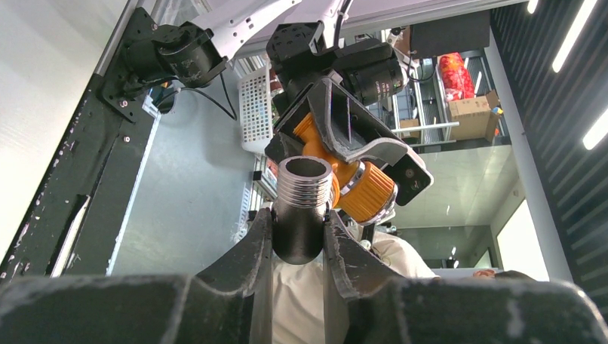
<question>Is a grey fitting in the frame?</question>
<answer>Yes</answer>
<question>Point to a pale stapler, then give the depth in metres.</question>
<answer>I can't find the pale stapler in this picture.</answer>
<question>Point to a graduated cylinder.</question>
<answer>I don't see a graduated cylinder.</answer>
